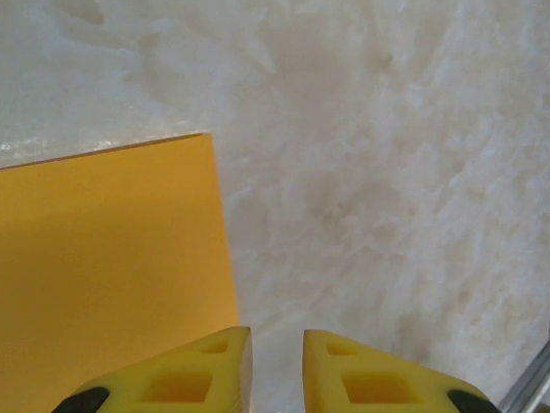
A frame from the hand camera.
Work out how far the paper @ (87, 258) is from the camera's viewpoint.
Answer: approximately 130 millimetres
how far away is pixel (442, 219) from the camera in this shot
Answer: approximately 288 millimetres
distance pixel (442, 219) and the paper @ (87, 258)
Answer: approximately 241 millimetres
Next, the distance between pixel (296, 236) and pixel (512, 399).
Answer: approximately 453 millimetres
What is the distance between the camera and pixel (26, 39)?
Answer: approximately 110 millimetres
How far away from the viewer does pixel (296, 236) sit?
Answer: approximately 193 millimetres
